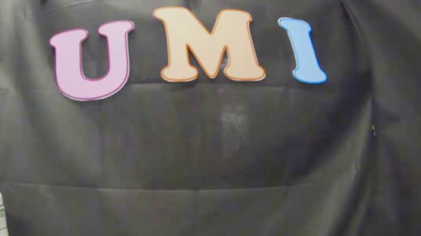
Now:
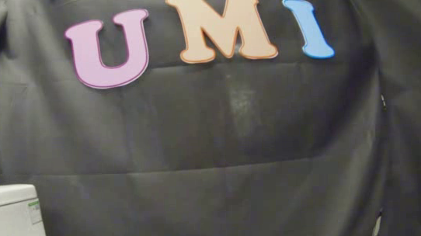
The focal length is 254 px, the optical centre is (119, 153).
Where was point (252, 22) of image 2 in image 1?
[242, 41]
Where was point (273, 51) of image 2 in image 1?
[260, 73]
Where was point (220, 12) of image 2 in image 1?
[209, 29]
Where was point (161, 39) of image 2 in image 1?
[145, 54]
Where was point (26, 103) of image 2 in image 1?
[4, 109]
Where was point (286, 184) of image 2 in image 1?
[259, 210]
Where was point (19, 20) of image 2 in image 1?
[8, 23]
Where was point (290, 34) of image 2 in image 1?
[281, 56]
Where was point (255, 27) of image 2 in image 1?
[245, 47]
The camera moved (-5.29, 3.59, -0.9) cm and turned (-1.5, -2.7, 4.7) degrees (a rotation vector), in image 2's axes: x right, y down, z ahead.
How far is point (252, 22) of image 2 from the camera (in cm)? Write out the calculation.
In image 1: (242, 41)
Lens distortion: too large to triangulate
Depth ~ 68.4 cm
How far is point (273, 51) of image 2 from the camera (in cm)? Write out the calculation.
In image 1: (260, 73)
Lens distortion: too large to triangulate
Depth ~ 68.3 cm
